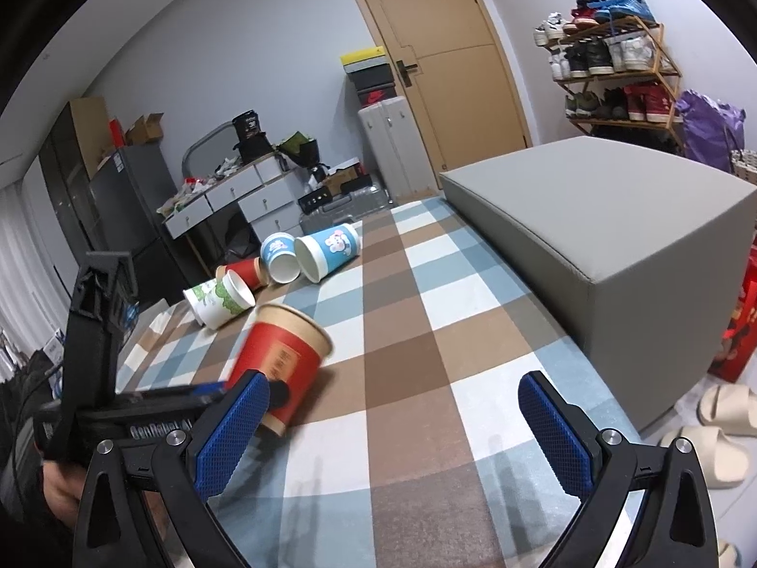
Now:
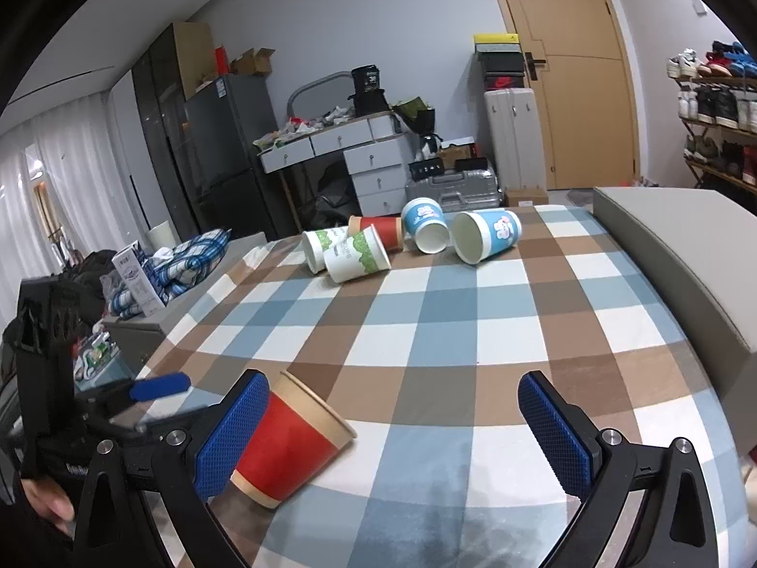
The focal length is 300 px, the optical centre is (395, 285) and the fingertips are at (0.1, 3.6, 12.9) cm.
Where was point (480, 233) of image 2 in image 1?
[311, 253]
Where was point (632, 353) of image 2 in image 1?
[456, 325]
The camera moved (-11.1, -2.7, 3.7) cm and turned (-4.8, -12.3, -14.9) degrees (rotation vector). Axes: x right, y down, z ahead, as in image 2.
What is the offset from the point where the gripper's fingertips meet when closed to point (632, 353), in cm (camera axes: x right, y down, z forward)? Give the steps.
Same point in image 1: (456, 325)
Lens distortion: too large to triangulate
Depth by eye ≈ 19.2 cm
Right of the camera ≈ 20.4 cm
Down from the camera ≈ 5.8 cm
Offset = (right, down, depth) - fingertips = (20.4, 5.8, 19.2) - (0.1, 3.6, 12.9) = (20.3, 2.2, 6.3) cm
Would closing now pinch that exact spot? no
